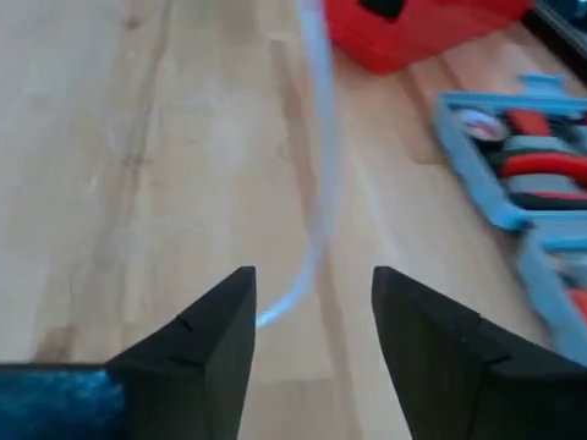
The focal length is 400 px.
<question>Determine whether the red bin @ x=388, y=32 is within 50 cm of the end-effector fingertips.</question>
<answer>yes</answer>
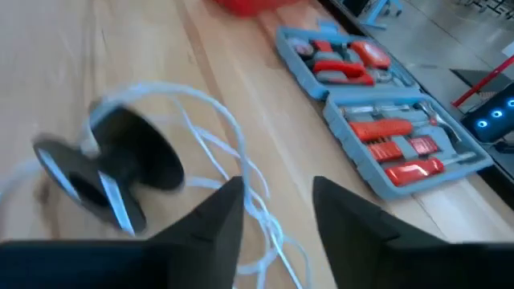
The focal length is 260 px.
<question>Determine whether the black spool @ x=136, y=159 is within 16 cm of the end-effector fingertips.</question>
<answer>yes</answer>
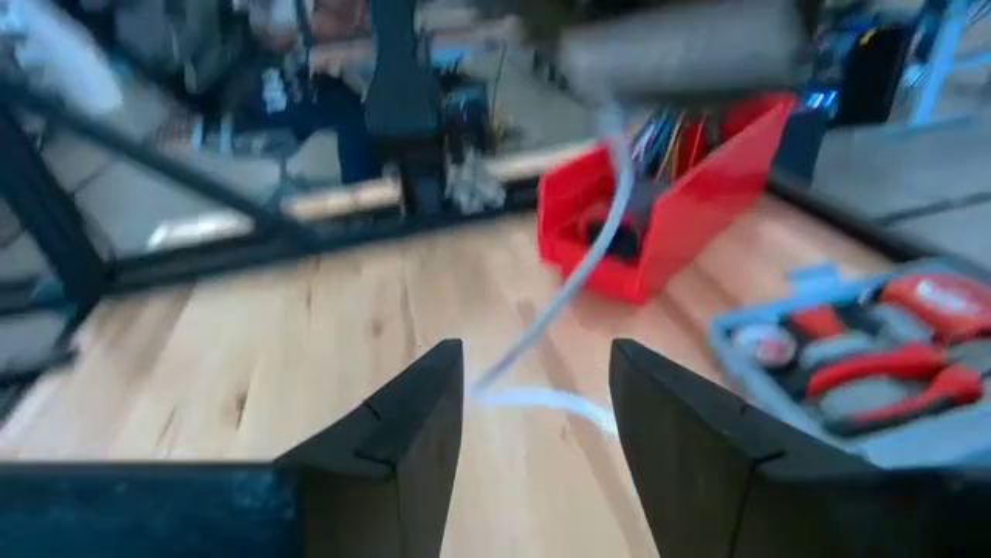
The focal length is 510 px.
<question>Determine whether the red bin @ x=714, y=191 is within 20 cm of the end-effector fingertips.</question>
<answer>no</answer>
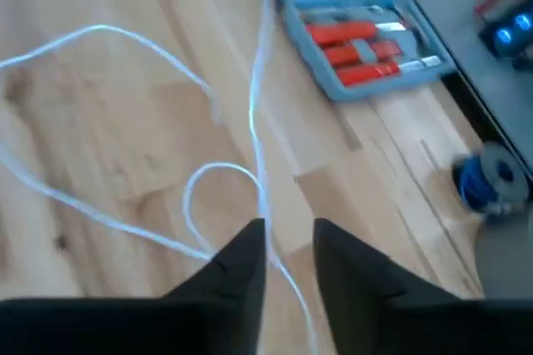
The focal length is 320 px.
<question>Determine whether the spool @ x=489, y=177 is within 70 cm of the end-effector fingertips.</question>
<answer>yes</answer>
